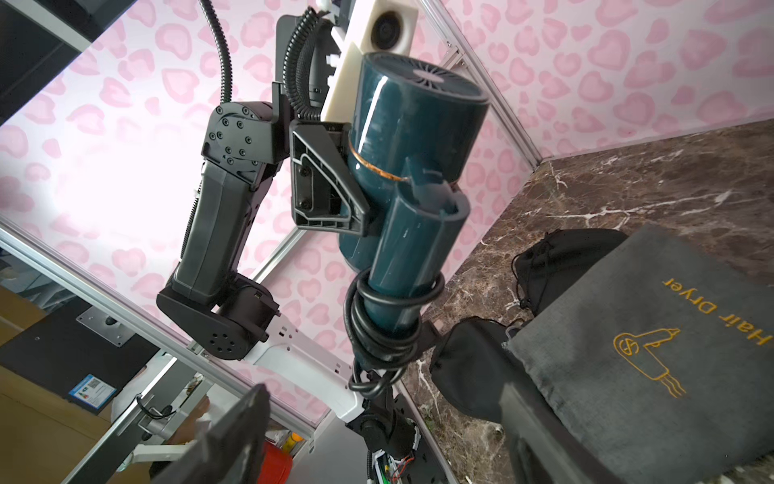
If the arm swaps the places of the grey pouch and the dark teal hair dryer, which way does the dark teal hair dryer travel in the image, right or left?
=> Right.
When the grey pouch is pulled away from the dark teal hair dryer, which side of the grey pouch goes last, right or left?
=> Left.
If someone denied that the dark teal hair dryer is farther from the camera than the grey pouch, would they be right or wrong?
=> Right.
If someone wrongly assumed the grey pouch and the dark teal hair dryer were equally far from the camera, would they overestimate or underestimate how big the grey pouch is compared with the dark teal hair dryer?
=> Underestimate.
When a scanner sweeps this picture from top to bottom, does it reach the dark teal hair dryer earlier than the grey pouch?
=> Yes.
